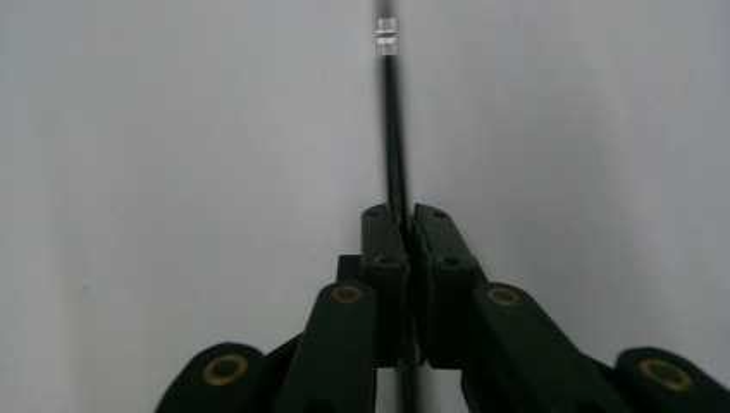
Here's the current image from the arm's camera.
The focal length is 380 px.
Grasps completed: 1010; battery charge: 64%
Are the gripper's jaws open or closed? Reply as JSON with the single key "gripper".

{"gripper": "closed"}

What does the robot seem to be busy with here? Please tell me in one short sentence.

It seems to be gripping or moving a thin black rod-like object over a plain pale surface.

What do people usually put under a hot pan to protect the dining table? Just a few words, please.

A trivet or heatproof mat

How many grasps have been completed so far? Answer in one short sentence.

So far, 1010 grasps have been completed.

Looking at this photo, what's the depth of point [553, 128]? Roughly is fine. Reply in plain English.

From the viewpoint of this photo, point [553, 128] is 12 centimeters away.

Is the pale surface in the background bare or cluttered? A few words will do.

Mostly bare

What's the depth to the spot at [393, 129]? Roughly is fine. Reply in plain English.

Looking through the camera, the spot at [393, 129] is about 12 centimeters away.

